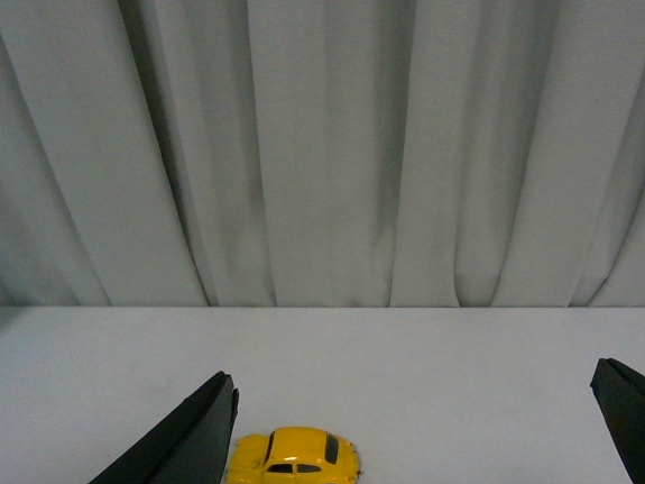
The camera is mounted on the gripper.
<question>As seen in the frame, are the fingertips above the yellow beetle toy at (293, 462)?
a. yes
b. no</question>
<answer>a</answer>
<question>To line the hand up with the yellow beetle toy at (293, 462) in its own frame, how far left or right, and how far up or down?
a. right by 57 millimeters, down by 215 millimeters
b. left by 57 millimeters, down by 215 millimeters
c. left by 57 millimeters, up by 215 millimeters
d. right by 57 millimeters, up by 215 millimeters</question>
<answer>b</answer>
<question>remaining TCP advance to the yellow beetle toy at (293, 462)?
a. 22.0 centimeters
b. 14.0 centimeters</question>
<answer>b</answer>
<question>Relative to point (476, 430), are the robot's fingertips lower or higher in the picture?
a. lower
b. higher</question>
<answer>b</answer>
